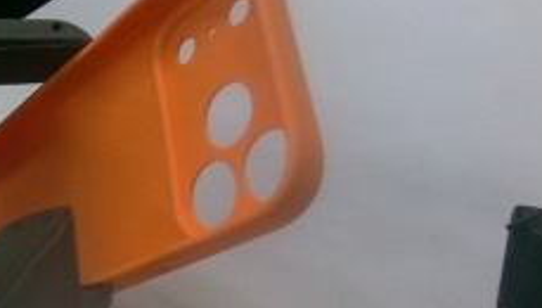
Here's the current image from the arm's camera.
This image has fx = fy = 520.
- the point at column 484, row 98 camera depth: 28.2 centimeters.
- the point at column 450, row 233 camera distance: 22.6 centimeters.
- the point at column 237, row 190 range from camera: 12.6 centimeters.
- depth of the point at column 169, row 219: 13.8 centimeters.
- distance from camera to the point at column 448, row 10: 34.4 centimeters.
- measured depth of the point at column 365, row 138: 27.7 centimeters.
